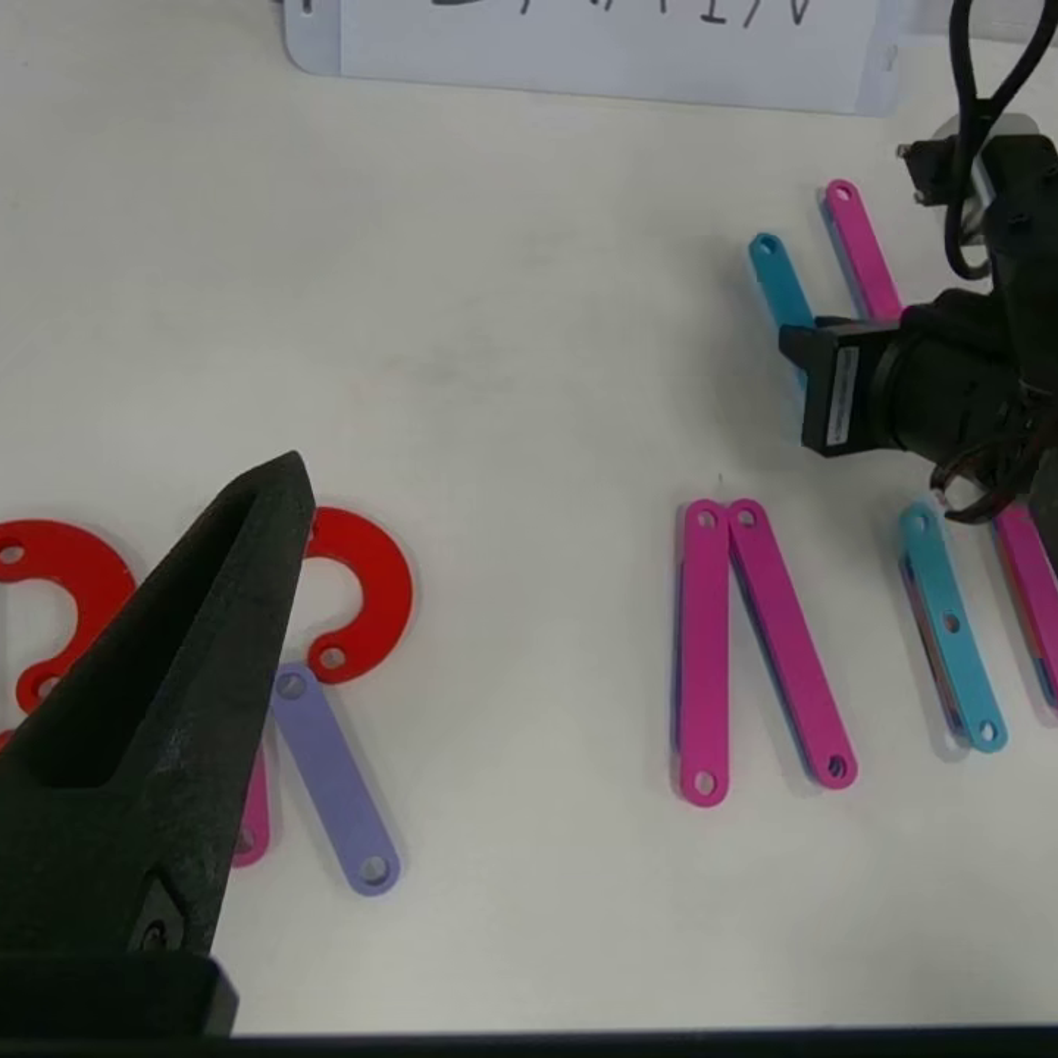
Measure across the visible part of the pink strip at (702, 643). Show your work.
Real size: about 12.8 cm
Edge pixels: (702, 501), (702, 805)
Size in pixels = 805 - 501 = 304 px
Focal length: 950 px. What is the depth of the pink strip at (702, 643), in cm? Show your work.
Depth = focal length * real size / size in pixels = 950 * 12.8 / 304 = 40.0 cm
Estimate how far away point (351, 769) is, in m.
0.334
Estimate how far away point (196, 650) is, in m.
0.086
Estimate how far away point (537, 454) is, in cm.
41.1
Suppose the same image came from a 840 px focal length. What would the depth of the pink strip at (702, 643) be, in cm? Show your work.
Depth = focal length * real size / size in pixels = 840 * 12.8 / 304 = 35.4 cm
